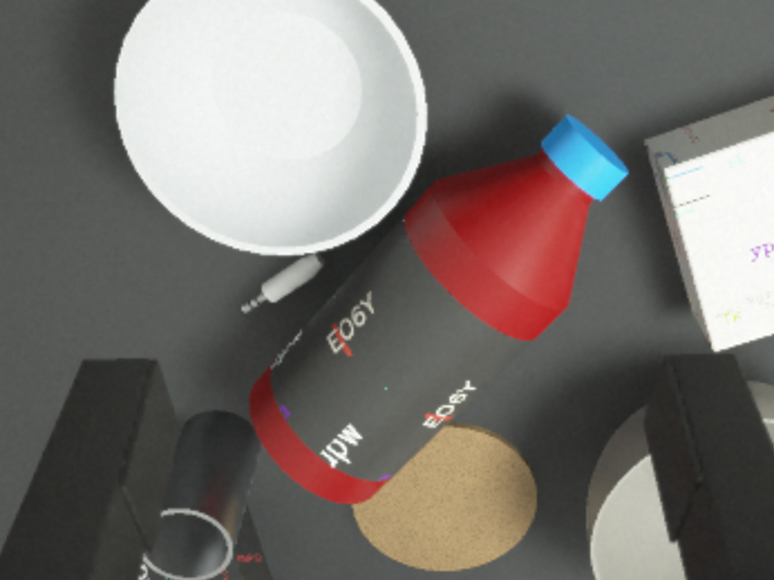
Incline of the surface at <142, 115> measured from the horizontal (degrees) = 74°
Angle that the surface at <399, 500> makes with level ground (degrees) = 0°
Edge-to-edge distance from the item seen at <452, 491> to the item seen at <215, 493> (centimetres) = 5 cm
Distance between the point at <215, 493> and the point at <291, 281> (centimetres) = 9 cm
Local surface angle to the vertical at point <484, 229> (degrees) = 43°
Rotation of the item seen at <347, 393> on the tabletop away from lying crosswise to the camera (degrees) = 51°
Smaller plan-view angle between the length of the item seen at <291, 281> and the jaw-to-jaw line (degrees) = 36°
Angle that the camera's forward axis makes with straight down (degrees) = 28°
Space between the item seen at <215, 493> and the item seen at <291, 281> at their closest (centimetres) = 6 cm
